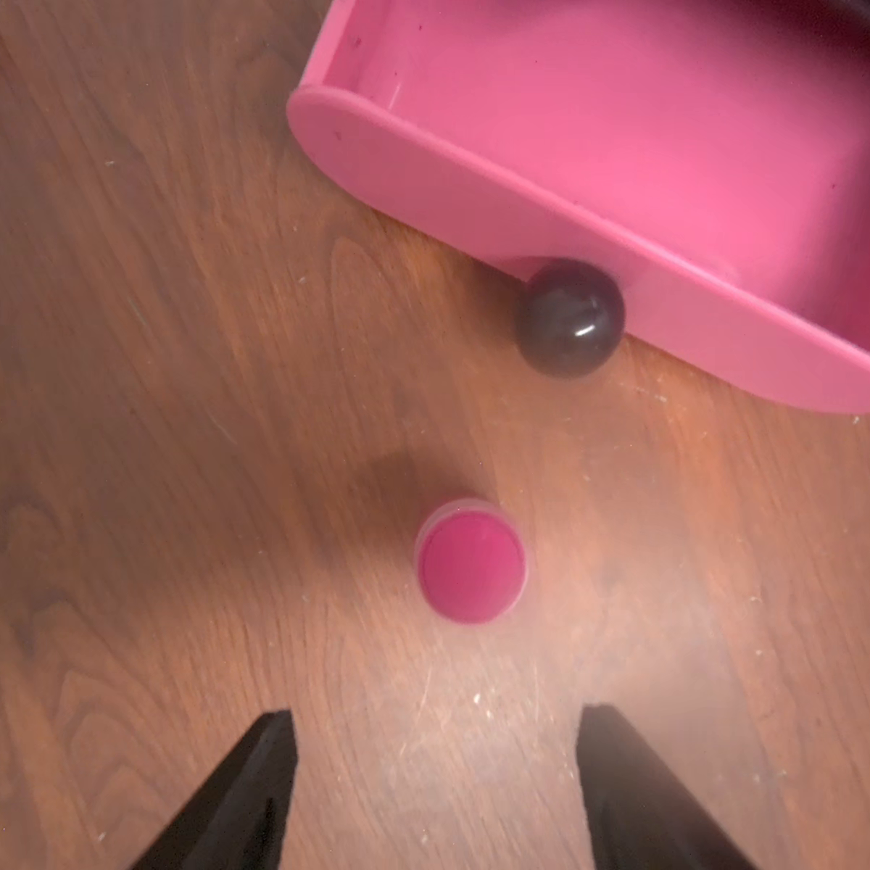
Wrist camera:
A gripper closing on the round black knob near (570, 321) needs an opening of about 1.2 inches.
The scene depth at the round black knob near (570, 321) is 5.3 inches.
